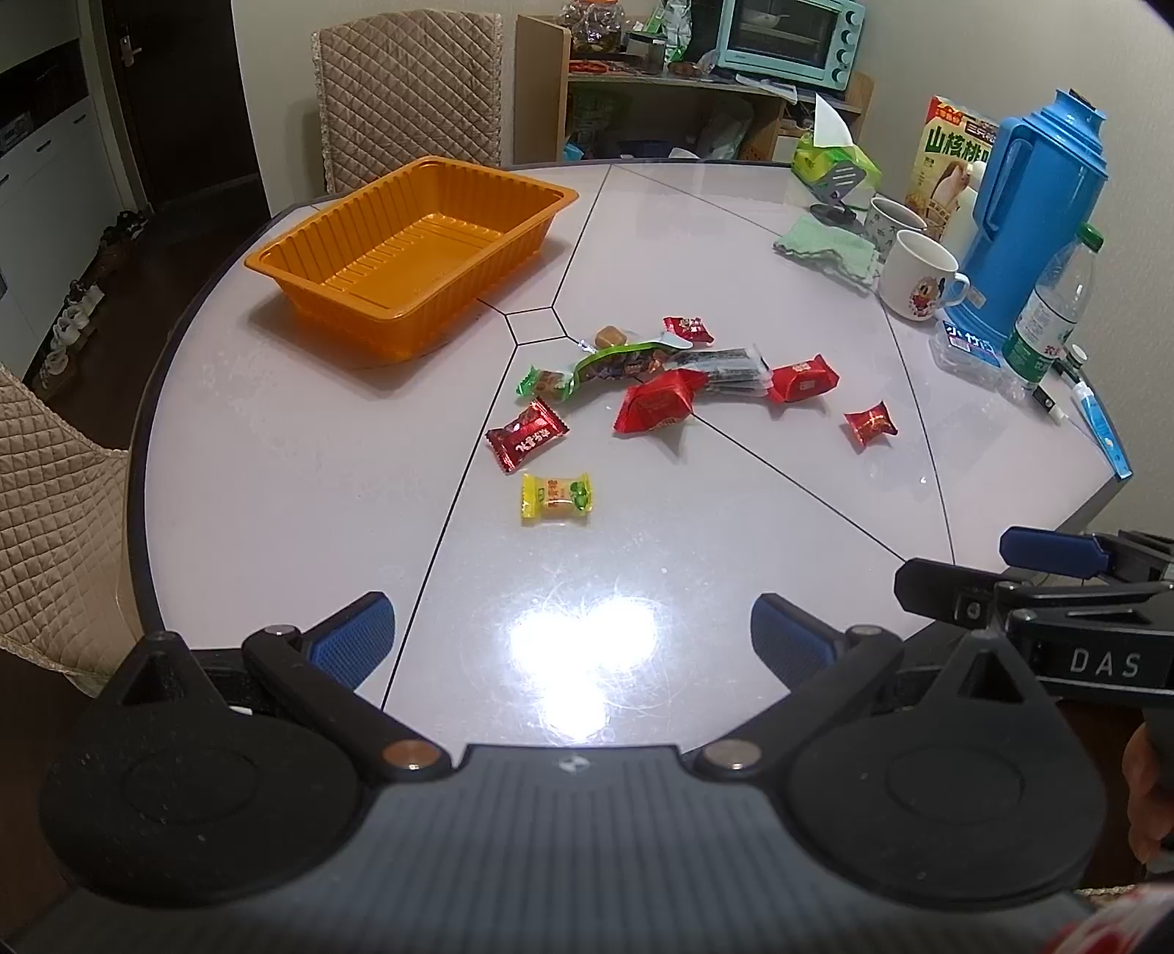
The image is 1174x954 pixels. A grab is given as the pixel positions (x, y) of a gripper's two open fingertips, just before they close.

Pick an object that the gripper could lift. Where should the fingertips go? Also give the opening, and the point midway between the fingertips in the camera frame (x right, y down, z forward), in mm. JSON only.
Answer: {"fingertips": [[853, 409], [879, 450]], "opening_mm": 46, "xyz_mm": [252, -30, 426]}

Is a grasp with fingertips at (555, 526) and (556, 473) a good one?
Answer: Yes

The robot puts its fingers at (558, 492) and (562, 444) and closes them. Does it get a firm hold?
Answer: No

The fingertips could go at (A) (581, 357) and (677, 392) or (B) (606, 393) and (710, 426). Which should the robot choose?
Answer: B

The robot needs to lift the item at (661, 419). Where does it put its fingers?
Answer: [[613, 395], [704, 421]]

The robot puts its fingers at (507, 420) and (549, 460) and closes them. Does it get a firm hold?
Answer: Yes

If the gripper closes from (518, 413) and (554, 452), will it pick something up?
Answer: Yes

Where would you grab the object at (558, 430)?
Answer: [[500, 419], [554, 465]]

